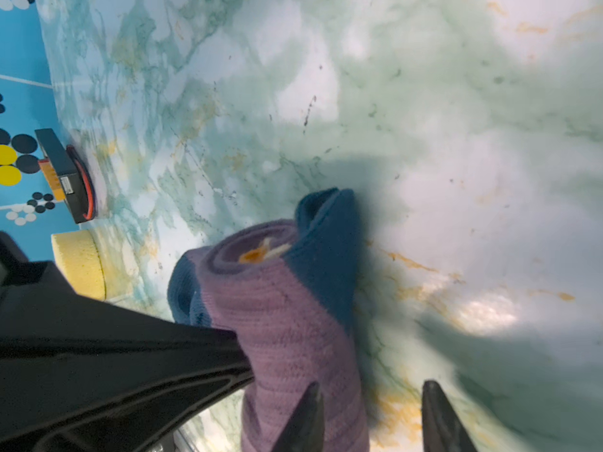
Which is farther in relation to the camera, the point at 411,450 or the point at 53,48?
the point at 53,48

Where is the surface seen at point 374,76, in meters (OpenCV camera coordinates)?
(0.023, -0.044, 0.098)

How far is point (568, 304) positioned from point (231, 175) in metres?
0.16

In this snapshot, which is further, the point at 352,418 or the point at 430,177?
the point at 352,418

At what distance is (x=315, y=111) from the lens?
4.80 inches

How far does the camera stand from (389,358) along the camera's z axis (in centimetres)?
11.5

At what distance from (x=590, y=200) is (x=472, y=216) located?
2.7 centimetres

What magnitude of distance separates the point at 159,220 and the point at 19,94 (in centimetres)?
46.5

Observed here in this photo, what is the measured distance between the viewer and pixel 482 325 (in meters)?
0.08

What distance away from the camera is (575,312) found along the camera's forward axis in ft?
0.21

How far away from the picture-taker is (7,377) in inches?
4.27

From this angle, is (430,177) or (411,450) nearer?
(430,177)

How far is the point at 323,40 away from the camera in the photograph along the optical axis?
113 millimetres

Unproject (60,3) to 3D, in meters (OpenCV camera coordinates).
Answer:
(-0.248, -0.223, 0.400)

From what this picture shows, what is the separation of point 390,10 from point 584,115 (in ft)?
0.20

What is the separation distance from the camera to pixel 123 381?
113 mm

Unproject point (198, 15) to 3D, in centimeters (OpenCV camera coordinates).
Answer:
(-5.1, -10.2, 17.8)

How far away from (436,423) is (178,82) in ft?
0.70

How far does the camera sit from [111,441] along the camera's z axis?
0.14m

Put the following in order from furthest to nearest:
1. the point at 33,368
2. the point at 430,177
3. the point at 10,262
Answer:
1. the point at 10,262
2. the point at 33,368
3. the point at 430,177

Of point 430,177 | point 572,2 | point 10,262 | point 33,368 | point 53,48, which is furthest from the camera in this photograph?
point 53,48

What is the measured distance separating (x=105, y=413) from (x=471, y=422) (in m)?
0.11

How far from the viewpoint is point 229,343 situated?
0.419 feet
